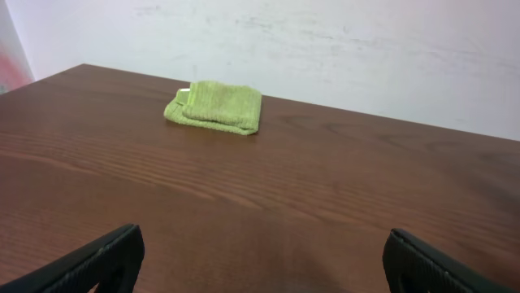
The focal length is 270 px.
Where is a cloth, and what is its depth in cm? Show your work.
Position in the image: (219, 106)
Endpoints: (175, 98), (259, 113)
Size in pixels = sqrt((259 - 175)^2 + (113 - 98)^2) = 85 px
True size: about 16.0 cm
Distance = focal length * true size / size in pixels = 270 * 16.0 / 85 = 50.8 cm
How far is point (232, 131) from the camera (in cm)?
46.3
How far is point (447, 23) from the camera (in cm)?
51.1
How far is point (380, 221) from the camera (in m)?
0.33
